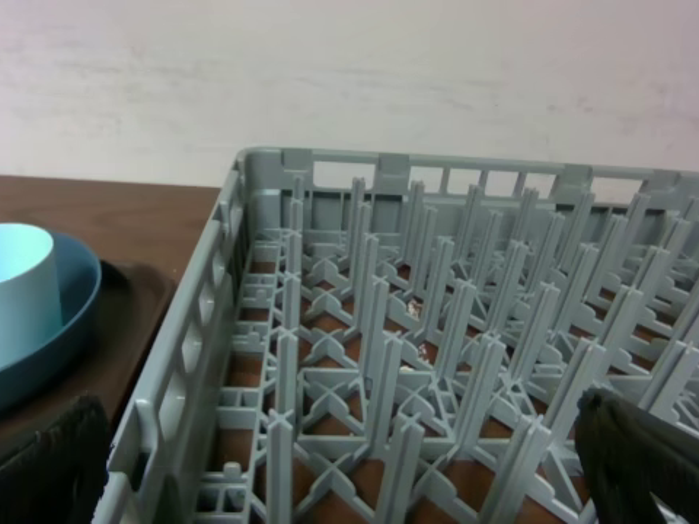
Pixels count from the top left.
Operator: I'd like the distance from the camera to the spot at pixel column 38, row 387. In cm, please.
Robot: ~29.5 centimeters
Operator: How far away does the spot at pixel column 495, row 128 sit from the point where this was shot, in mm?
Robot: ~577 millimeters
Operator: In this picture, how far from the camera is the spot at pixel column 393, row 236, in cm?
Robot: ~35.1 centimeters
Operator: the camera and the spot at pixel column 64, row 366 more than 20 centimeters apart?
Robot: yes
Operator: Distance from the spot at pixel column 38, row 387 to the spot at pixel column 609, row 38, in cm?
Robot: ~63.3 centimeters
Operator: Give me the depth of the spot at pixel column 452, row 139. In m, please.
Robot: ~0.582 meters
